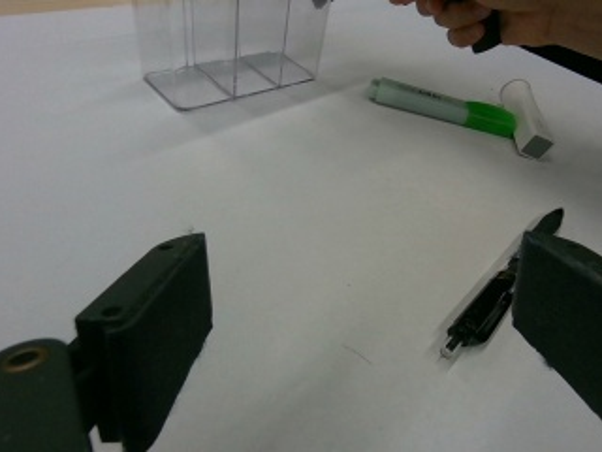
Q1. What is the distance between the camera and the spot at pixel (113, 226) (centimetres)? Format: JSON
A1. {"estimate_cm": 20.2}

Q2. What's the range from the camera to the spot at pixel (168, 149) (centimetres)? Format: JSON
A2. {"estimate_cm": 25.1}

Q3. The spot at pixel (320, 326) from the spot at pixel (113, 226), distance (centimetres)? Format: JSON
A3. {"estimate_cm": 11.0}

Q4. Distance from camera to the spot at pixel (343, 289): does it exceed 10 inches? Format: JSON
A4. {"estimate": false}

